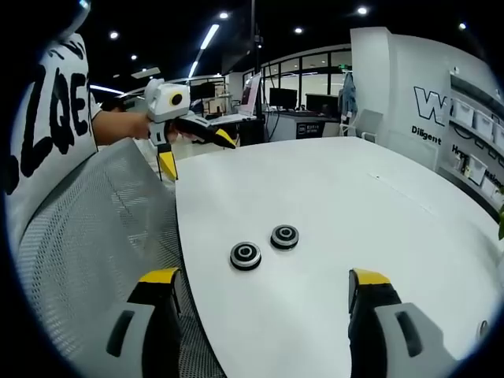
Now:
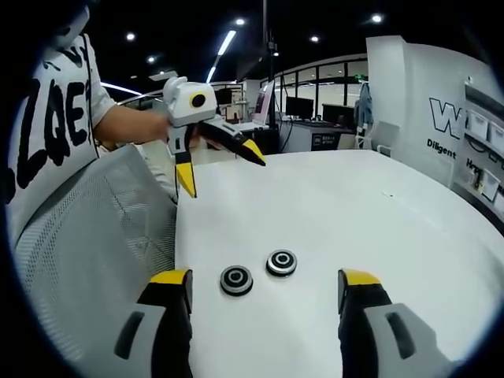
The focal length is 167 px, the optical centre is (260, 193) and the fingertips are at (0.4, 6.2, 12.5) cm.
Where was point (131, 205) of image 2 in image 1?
[133, 199]
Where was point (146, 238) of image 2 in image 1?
[147, 232]
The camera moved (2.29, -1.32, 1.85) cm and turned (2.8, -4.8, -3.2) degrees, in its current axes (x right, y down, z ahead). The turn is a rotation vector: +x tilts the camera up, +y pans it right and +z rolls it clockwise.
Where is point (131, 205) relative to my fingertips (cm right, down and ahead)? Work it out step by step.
Same point in image 1: (133, 199)
Lens distortion: too large to triangulate
Depth by eye ≈ 23.2 cm
Right of the camera ≈ -22.9 cm
Down from the camera ≈ 2.3 cm
From the fingertips = (right, down, depth) - fingertips = (-22.9, 2.3, 23.2) - (0.4, 6.2, 12.5) = (-23.3, -3.9, 10.7) cm
Between the fingers? no
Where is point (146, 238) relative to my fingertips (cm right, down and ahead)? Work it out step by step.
Same point in image 1: (147, 232)
Lens distortion: too large to triangulate
Depth by eye ≈ 23.3 cm
Right of the camera ≈ -19.9 cm
Down from the camera ≈ 7.8 cm
From the fingertips = (right, down, depth) - fingertips = (-19.9, 7.8, 23.3) - (0.4, 6.2, 12.5) = (-20.3, 1.6, 10.8) cm
Between the fingers? no
